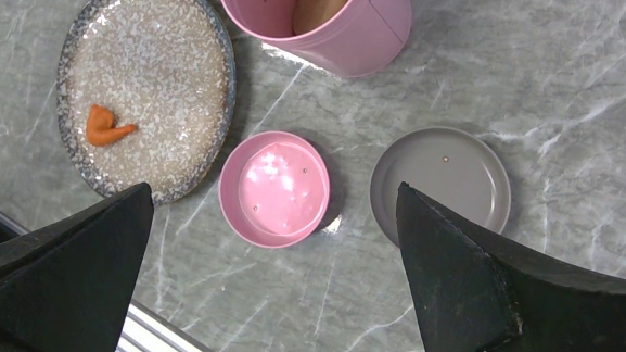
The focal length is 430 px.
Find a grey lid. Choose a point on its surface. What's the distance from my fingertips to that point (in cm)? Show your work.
Where the fingertips would meet: pixel (271, 194), depth ≈ 14.9 cm
Grey lid: pixel (444, 162), depth ≈ 37.0 cm
Forward = object depth - fingertip depth = 37.0 - 14.9 = 22.1 cm
Right of the fingertips ≈ 14.2 cm
Down from the fingertips ≈ 0.0 cm
Straight-line distance = √(forward² + right² + down²) = √(22.1² + 14.2² + 0.0²) = 26.3 cm
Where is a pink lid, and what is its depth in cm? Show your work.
Pixel: (275, 178)
Opposite edges: (274, 132), (274, 247)
Apparent size = 247 - 132 = 115 px
Actual size ≈ 11.2 cm
Distance = focal length · actual size / apparent size = 430 · 11.2 / 115 = 41.9 cm
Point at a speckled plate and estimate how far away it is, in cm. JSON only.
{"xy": [147, 51], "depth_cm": 50.5}
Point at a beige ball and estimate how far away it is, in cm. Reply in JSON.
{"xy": [320, 1], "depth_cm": 37.7}
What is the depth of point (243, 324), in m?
0.460
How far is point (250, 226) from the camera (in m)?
0.430
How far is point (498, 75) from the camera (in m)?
0.357
